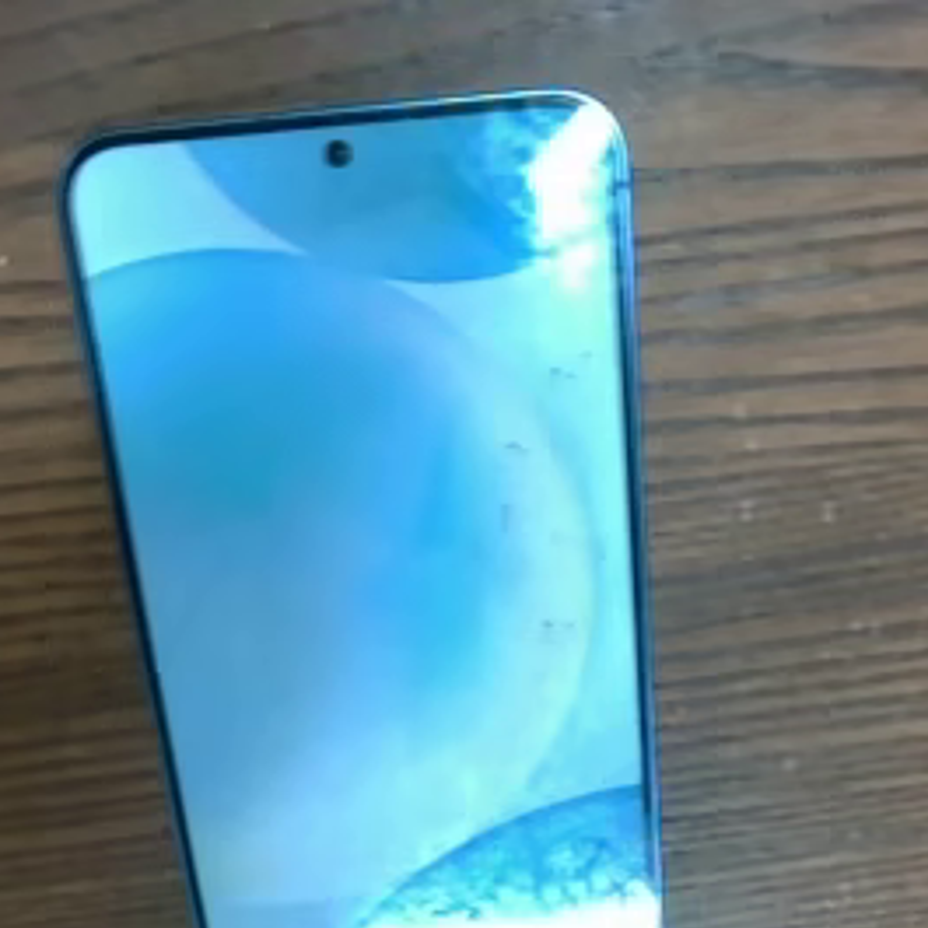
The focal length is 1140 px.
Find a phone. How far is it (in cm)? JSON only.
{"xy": [358, 264], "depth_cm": 15.2}
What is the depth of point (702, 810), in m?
0.191
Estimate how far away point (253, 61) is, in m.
0.152
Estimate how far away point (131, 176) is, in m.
0.148
